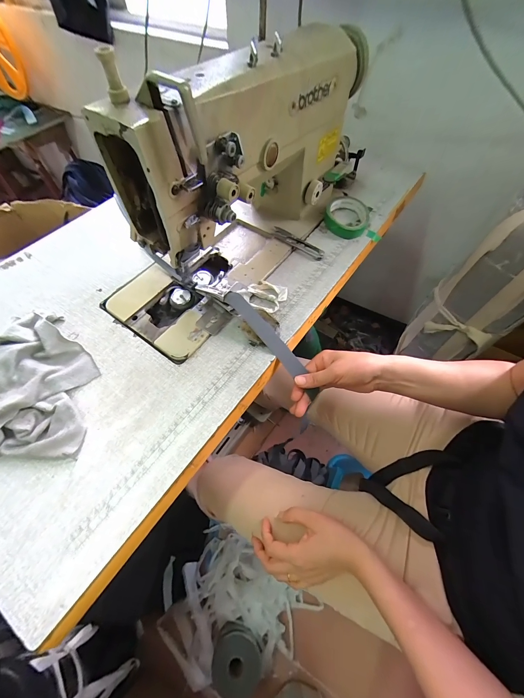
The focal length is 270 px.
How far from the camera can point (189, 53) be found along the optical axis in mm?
761

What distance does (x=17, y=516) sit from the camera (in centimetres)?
29.5

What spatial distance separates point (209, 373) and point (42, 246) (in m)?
0.41

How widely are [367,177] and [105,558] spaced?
0.79 m

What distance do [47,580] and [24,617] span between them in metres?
0.03

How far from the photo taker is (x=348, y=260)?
49.5cm

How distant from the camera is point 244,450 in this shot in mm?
992

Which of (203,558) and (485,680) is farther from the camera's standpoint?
(203,558)

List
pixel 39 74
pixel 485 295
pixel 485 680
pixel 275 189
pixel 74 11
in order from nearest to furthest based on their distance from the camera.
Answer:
pixel 485 680 < pixel 275 189 < pixel 485 295 < pixel 74 11 < pixel 39 74

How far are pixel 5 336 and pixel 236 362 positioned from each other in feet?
1.02

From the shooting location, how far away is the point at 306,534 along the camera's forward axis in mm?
392

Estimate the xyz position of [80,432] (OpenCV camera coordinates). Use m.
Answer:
(-0.224, 0.103, 0.335)

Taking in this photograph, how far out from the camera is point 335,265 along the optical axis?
0.49m

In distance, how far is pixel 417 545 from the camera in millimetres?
374

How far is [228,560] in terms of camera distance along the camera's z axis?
802 millimetres

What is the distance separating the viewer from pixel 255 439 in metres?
1.01

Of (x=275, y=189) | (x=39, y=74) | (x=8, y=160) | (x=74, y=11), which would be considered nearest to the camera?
(x=275, y=189)

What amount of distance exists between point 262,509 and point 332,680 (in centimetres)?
71.8

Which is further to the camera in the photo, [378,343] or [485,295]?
[378,343]

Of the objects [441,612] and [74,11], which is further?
[74,11]

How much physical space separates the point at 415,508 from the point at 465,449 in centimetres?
12.0

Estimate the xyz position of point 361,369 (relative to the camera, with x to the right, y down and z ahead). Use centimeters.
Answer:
(13.7, 2.8, 37.5)

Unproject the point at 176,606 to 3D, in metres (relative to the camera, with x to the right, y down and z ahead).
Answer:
(-0.245, 0.740, 0.780)
